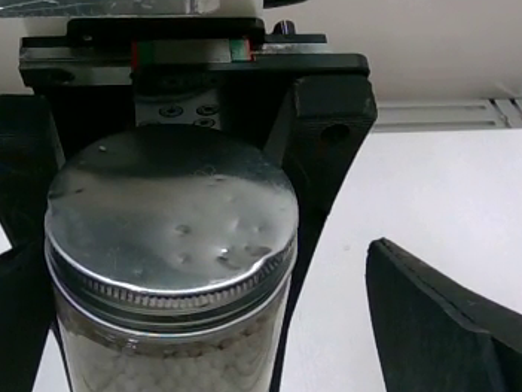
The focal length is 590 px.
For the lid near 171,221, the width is 53 millimeters.
